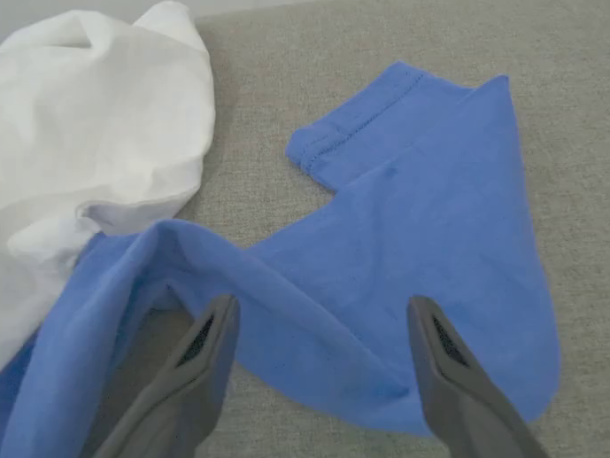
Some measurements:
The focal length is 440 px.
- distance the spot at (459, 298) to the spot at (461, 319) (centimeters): 1
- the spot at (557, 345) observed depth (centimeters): 15
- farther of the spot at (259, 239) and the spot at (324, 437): spot at (259, 239)
